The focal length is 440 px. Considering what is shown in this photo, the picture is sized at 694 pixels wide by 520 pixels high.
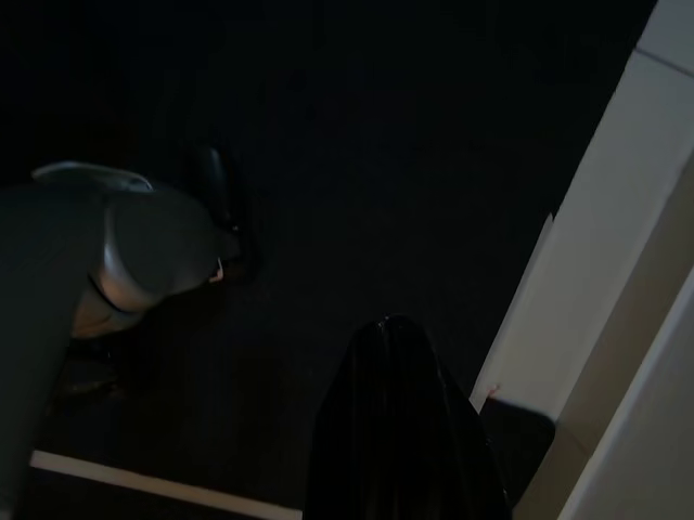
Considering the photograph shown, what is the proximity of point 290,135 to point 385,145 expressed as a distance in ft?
0.440

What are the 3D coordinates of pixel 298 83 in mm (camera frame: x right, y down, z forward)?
(-64, -232, 601)

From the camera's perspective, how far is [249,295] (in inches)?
25.19

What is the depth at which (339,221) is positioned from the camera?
0.631m

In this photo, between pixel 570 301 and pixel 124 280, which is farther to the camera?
pixel 570 301

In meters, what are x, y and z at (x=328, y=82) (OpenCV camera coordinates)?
(-0.024, -0.234, 0.602)

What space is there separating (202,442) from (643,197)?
75.9 cm

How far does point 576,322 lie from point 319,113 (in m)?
0.489

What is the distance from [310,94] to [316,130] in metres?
0.048

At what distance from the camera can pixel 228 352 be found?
65.1 cm

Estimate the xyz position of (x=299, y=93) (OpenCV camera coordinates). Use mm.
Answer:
(-63, -219, 603)

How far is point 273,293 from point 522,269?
0.370m

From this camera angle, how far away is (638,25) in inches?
24.35

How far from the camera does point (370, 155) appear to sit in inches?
24.38

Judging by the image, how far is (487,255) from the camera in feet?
2.128

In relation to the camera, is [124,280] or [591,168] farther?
[591,168]

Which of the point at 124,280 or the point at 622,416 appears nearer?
the point at 124,280

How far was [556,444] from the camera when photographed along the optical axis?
66.1 centimetres

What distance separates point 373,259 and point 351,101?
0.224 metres

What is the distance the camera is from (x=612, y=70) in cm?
62.3

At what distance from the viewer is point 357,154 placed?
61.8 centimetres
